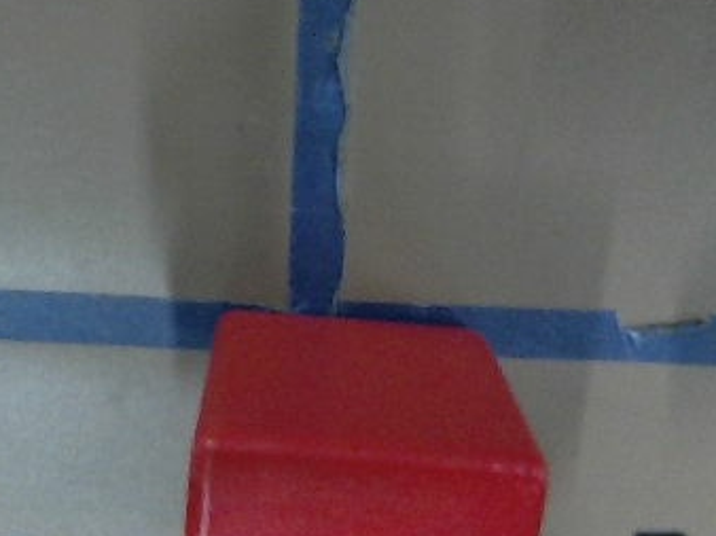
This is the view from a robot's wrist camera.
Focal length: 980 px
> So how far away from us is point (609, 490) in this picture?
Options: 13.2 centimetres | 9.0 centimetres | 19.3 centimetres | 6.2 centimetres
19.3 centimetres
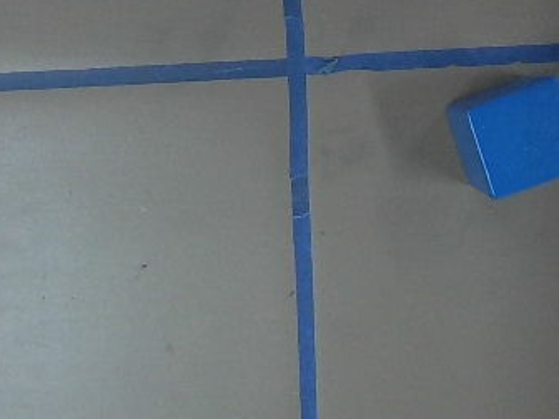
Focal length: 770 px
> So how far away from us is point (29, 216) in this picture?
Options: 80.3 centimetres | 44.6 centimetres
44.6 centimetres
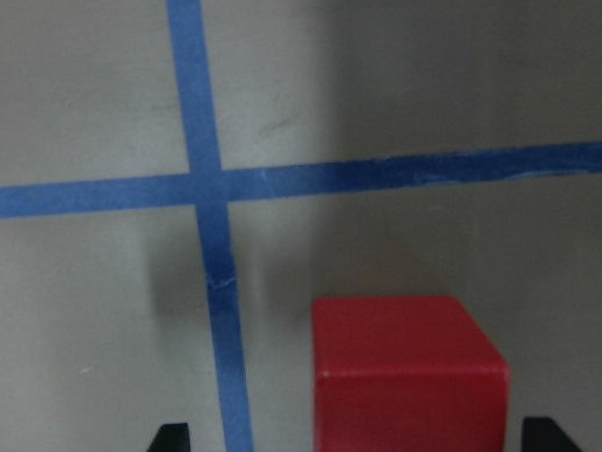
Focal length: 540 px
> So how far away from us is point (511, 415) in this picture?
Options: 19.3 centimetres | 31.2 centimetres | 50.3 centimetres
19.3 centimetres
